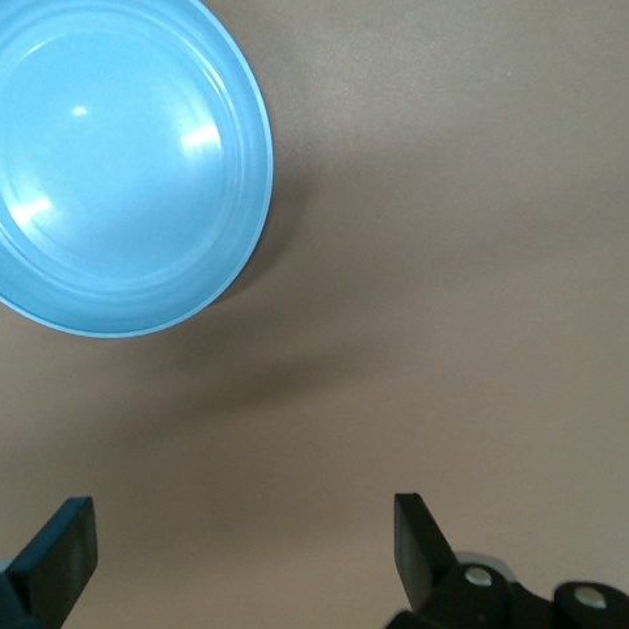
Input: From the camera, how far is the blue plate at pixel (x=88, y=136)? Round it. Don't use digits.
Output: Twenty-eight centimetres.
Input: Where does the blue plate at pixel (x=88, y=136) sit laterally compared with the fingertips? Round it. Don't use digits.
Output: Left: ten centimetres.
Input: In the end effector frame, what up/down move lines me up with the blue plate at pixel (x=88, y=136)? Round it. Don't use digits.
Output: Up: fifteen centimetres.
